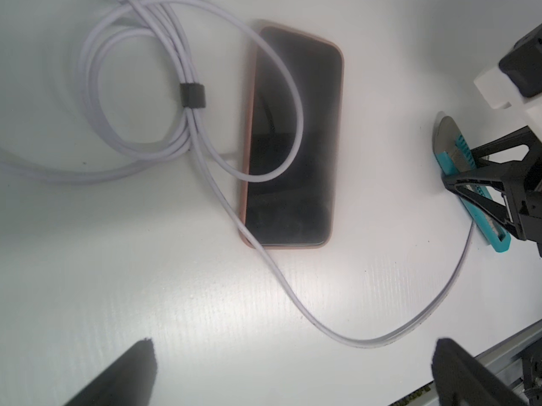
Prompt: From fingertips to the phone, what's the distance (cm)?
Response: approximately 12.1 cm

